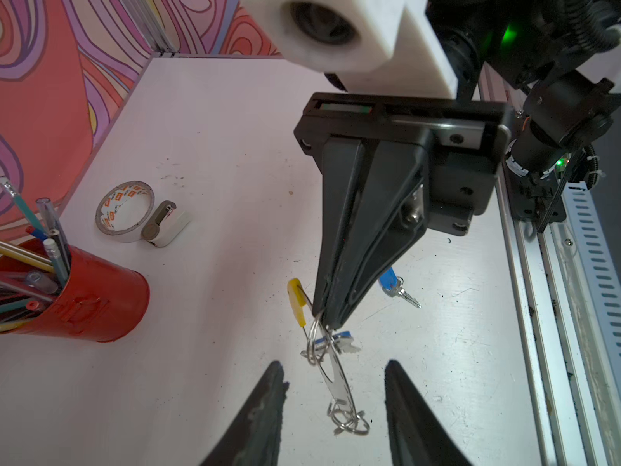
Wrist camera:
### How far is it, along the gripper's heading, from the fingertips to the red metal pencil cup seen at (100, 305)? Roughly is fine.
17 centimetres

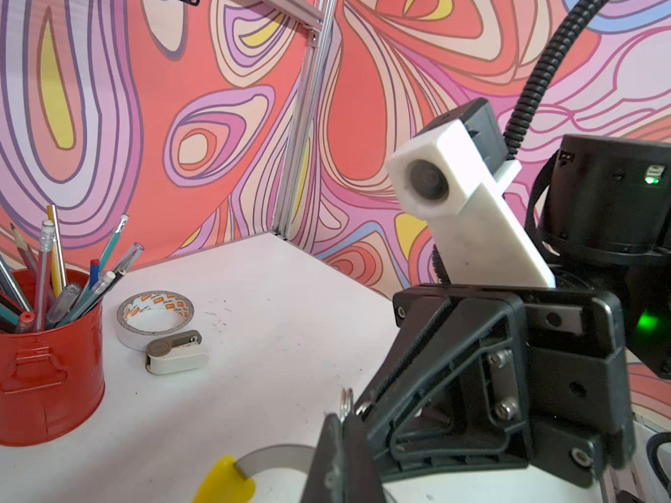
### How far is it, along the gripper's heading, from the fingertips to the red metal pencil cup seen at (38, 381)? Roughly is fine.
14 centimetres

